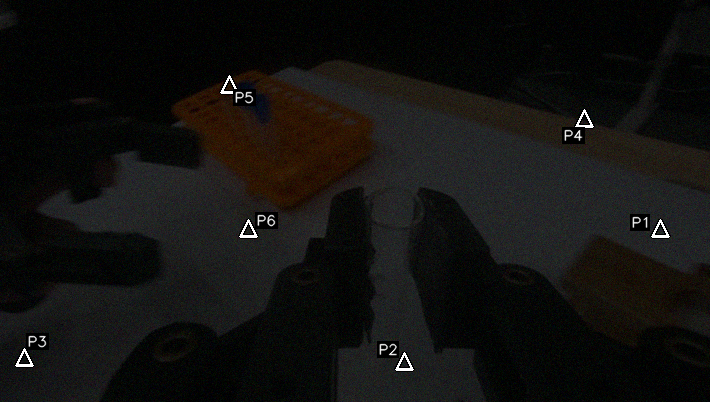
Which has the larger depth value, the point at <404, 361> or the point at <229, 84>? the point at <229, 84>
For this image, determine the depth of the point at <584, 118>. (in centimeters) 147.7 cm
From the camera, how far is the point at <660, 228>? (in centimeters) 27.6 cm
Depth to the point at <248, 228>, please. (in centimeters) 33.7 cm
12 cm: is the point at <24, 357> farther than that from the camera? yes
